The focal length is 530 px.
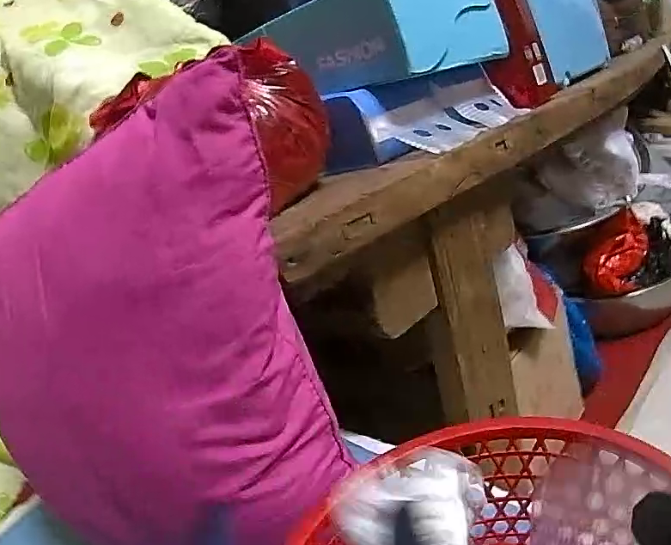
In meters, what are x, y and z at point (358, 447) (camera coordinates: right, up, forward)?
(0.026, -0.184, 0.539)

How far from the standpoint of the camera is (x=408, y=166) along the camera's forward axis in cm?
47.0

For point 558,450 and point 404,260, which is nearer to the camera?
point 558,450

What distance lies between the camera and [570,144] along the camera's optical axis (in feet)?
3.213

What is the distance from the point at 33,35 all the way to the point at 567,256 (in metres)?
1.097

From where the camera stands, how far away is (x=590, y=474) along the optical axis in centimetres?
26.5

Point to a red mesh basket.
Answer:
(519, 428)

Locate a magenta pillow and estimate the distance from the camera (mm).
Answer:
(148, 341), 295 mm

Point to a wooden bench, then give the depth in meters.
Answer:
(474, 169), 0.508 meters

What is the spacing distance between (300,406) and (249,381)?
4.1cm

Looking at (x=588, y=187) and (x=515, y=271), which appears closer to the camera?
(x=515, y=271)

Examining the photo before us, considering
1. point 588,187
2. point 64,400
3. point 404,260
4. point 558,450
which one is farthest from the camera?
point 588,187

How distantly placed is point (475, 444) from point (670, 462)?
11.7cm

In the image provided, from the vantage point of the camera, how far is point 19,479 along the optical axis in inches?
28.52

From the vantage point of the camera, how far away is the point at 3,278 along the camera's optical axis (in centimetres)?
35.0

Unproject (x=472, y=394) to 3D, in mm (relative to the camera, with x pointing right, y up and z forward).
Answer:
(156, -134, 573)

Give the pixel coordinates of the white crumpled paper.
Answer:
(442, 510)

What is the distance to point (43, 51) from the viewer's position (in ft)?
1.718

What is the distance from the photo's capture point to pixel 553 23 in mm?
741

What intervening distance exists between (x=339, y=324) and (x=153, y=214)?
0.904 feet

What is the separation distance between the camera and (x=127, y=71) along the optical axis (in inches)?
20.07
